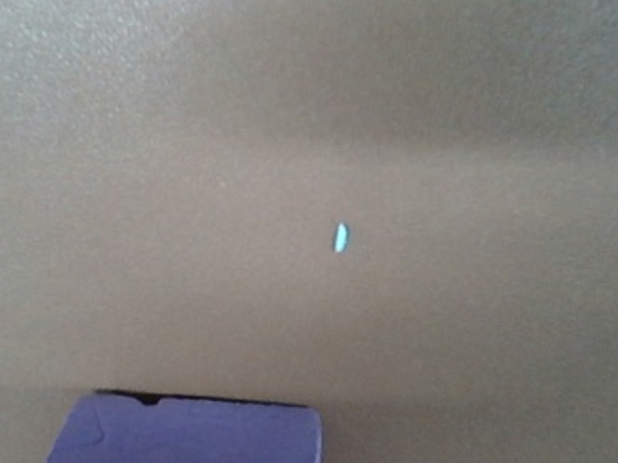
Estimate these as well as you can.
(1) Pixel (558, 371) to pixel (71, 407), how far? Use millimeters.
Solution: 114 millimetres
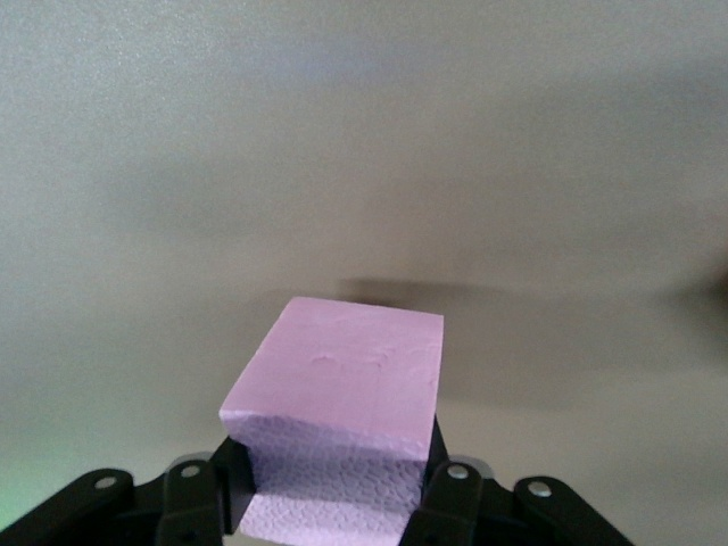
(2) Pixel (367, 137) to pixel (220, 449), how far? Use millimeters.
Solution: 121 millimetres
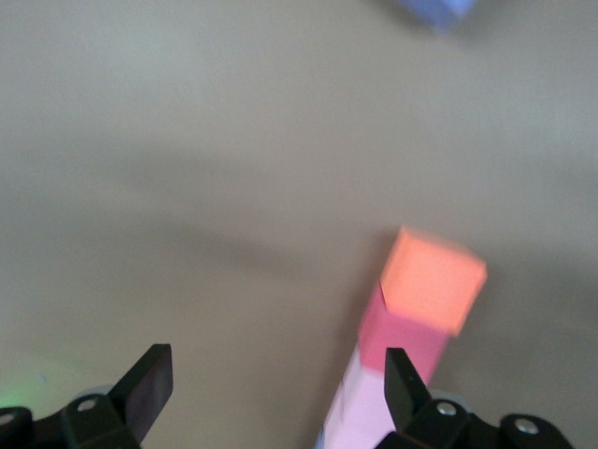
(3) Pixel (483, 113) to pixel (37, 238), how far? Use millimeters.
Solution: 477 millimetres
